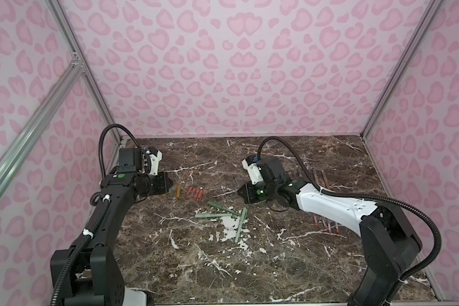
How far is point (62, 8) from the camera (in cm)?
82.8
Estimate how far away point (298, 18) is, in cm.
87.7
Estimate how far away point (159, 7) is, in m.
0.849
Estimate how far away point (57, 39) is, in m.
0.854
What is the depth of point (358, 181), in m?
1.065
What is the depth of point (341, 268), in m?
0.847
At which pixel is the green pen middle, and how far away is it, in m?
(218, 205), 0.996 m
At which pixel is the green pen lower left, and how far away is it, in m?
(199, 215), 0.965 m
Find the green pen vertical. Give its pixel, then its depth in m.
(244, 213), 0.969 m
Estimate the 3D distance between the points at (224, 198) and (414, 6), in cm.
91.6
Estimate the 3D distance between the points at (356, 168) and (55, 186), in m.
1.143
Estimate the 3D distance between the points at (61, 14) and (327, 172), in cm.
111.3
